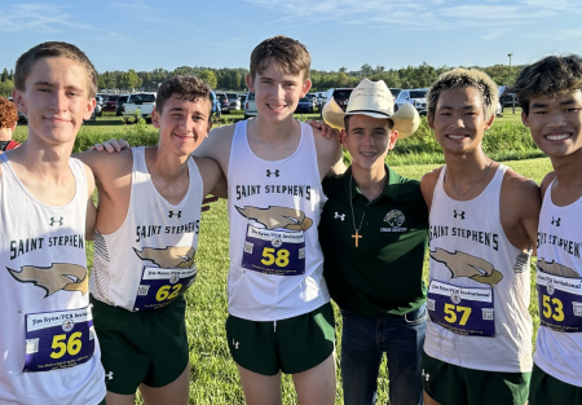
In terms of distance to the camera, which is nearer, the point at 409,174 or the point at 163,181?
the point at 163,181

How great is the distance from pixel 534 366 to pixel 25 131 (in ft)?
80.2

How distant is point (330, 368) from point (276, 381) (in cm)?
29

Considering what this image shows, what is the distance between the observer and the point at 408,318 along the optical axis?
124 inches

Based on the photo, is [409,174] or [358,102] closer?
[358,102]

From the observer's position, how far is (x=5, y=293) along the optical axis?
2.17 meters

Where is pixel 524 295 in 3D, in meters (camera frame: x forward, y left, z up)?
(2.83, -1.13, -0.45)

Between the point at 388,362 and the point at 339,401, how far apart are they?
1123mm

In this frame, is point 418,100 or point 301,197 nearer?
point 301,197

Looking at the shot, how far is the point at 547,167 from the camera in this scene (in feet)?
47.5

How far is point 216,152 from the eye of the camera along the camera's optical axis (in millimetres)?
3280

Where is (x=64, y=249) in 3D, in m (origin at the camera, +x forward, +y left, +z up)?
(2.31, 0.90, -0.19)

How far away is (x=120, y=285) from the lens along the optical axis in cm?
290

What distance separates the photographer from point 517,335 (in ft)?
9.16

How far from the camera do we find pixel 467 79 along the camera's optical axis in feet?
9.60

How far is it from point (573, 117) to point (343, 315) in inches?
60.7

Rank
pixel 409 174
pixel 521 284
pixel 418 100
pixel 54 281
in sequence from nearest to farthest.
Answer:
pixel 54 281, pixel 521 284, pixel 409 174, pixel 418 100

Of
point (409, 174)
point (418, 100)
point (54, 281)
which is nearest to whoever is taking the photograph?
point (54, 281)

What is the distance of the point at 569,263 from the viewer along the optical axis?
237cm

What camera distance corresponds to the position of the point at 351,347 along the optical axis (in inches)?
124

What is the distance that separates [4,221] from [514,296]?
88.8 inches

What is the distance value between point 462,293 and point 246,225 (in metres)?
1.14

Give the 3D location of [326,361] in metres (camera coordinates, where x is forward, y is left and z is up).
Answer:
(3.03, -0.19, -0.83)
